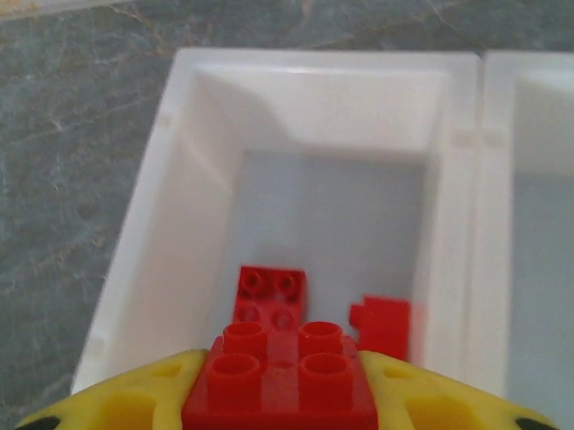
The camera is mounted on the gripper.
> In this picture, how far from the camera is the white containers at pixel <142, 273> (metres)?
0.154 m.
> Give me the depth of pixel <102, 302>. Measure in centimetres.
Roughly 14.7 cm.
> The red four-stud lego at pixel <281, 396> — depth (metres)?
It's 0.070 m away.
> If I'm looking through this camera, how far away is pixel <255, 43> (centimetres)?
It's 27.1 cm away.
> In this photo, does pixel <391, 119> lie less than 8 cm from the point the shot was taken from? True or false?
false
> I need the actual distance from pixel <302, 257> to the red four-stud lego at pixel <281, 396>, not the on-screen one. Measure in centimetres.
I'd say 14.7 cm.
